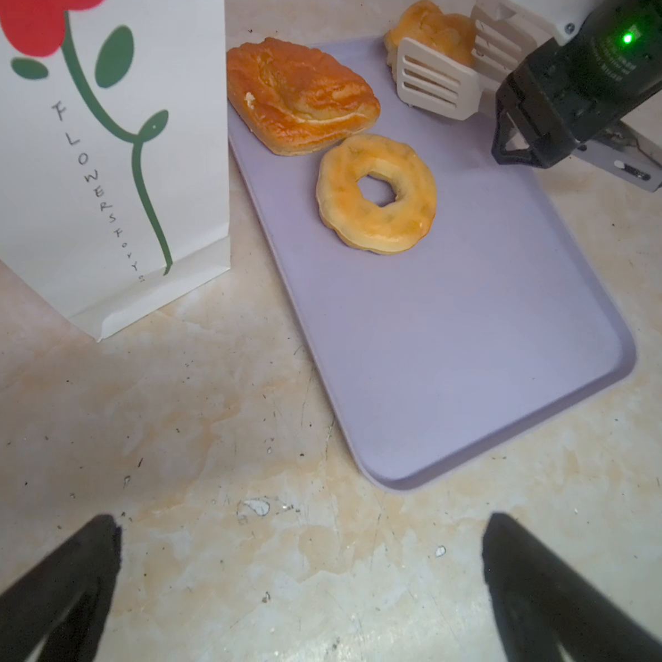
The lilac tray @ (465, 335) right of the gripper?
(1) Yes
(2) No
1
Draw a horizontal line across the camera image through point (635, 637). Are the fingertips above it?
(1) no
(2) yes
2
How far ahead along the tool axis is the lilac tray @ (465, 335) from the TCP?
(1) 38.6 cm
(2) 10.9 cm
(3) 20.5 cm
3
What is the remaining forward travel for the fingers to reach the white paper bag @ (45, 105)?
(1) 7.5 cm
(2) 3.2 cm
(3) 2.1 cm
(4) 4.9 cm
1
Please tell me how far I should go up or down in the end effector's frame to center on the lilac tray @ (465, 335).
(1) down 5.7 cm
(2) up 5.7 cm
1
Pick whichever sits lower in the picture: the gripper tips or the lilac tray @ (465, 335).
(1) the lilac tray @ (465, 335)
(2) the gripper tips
2
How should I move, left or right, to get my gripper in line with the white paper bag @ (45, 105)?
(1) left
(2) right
1
